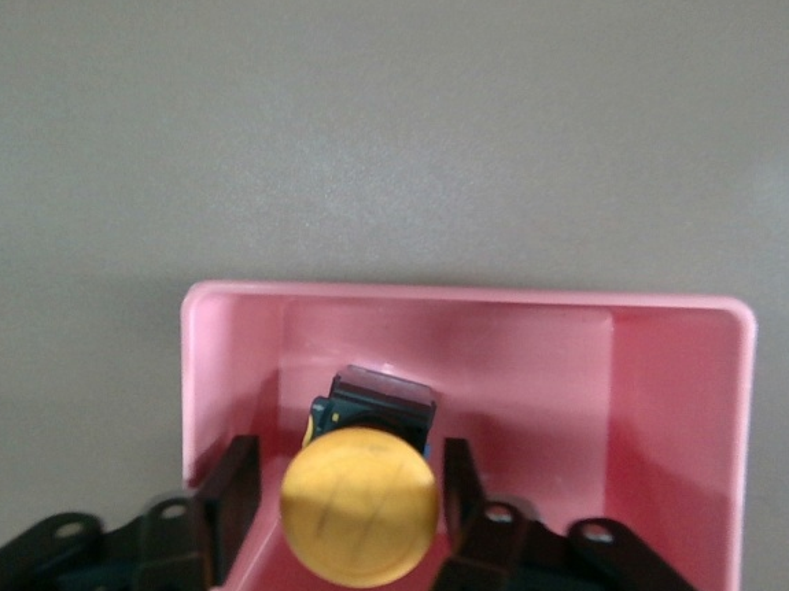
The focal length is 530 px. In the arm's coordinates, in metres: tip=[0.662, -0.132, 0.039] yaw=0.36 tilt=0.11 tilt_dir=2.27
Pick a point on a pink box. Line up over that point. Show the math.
Pink box: pixel (660, 395)
Where the gripper would land: (354, 466)
Gap right in the image ≈ 0.099 m
Gap up in the image ≈ 0.019 m
Image right, in the arm's axes = (cos(yaw), sin(yaw)) = (cos(0.36), sin(0.36)) = (0.936, 0.352)
Image up, in the arm's axes = (-sin(yaw), cos(yaw)) = (-0.352, 0.936)
Move = gap right · image right + gap up · image up = 0.099 · (0.936, 0.352) + 0.019 · (-0.352, 0.936) = (0.086, 0.053) m
New position = tip + move = (0.662, -0.132) + (0.086, 0.053) = (0.748, -0.079) m
Length of the move = √(0.086² + 0.053²) = 0.101 m
Lined up already (within 0.02 m)? 0.101 ≥ 0.02, so no
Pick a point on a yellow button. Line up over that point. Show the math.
Yellow button: pixel (358, 505)
Where the gripper would land: (354, 466)
Gap right in the image ≈ 0.005 m
Gap up in the image ≈ 0.004 m
Image right, in the arm's axes = (cos(yaw), sin(yaw)) = (cos(0.36), sin(0.36)) = (0.936, 0.352)
Image up, in the arm's axes = (-sin(yaw), cos(yaw)) = (-0.352, 0.936)
Move = gap right · image right + gap up · image up = 0.005 · (0.936, 0.352) + 0.004 · (-0.352, 0.936) = (0.003, 0.006) m
New position = tip + move = (0.662, -0.132) + (0.003, 0.006) = (0.665, -0.126) m
Length of the move = √(0.003² + 0.006²) = 0.007 m
Lined up already (within 0.02 m)? 0.007 < 0.02, so yes
